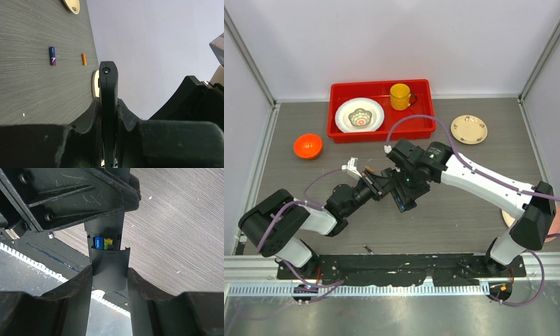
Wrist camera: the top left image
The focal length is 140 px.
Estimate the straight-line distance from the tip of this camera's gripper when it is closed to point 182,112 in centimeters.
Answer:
9.4

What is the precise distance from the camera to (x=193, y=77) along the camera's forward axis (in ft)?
0.52

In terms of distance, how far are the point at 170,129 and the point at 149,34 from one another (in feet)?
2.39

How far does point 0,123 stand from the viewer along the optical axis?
0.578 ft

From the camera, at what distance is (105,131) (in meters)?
0.10

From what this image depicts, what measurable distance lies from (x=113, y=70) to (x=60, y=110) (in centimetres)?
25.8

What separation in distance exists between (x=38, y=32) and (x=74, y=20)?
245 mm

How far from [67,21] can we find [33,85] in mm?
268

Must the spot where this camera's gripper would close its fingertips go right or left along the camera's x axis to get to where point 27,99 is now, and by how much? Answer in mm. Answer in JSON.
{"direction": "left", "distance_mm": 137}

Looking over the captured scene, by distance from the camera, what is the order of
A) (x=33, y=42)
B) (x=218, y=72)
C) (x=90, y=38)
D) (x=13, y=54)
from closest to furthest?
(x=218, y=72)
(x=13, y=54)
(x=33, y=42)
(x=90, y=38)

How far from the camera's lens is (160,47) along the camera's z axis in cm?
69.3

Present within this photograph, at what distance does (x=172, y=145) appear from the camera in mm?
31

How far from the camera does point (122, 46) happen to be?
2.355 ft

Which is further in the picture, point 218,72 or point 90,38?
point 90,38

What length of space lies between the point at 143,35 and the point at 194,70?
1.025 feet

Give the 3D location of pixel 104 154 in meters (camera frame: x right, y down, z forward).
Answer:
(-0.006, 0.056, 0.110)

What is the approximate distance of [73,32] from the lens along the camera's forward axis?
1.493ft

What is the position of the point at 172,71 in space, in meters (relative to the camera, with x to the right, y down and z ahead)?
(0.308, -0.069, 0.702)

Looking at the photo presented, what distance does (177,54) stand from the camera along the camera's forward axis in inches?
26.97

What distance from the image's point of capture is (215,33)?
2.105 ft

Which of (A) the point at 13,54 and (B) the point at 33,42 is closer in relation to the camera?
(A) the point at 13,54

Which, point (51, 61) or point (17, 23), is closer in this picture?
point (17, 23)

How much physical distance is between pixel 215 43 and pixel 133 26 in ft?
2.06

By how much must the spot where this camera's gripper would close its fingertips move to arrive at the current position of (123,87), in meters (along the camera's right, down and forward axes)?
(0.066, -0.006, 0.603)

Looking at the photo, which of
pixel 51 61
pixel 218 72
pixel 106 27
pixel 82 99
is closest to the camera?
pixel 218 72

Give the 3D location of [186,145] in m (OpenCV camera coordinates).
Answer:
(0.017, 0.014, 0.031)

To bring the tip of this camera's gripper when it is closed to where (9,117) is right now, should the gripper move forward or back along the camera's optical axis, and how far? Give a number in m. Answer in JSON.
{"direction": "forward", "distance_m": 0.040}
